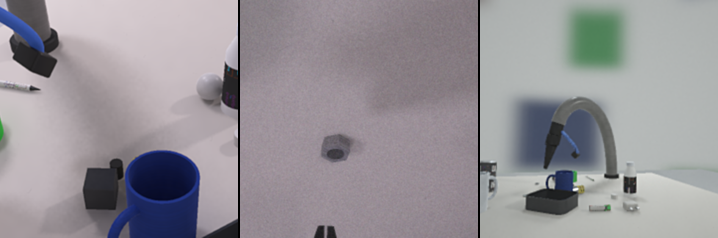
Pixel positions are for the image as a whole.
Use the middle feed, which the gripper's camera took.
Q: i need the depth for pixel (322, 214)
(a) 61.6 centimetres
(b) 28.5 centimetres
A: b
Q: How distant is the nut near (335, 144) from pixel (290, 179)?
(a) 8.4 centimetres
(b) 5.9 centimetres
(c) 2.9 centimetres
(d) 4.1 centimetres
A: b
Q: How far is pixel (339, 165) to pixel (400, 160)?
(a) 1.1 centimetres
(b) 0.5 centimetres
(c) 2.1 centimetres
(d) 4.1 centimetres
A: d
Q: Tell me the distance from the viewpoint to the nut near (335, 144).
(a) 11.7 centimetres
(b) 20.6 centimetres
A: b
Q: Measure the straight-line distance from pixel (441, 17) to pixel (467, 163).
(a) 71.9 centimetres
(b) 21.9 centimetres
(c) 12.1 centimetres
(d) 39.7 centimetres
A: c
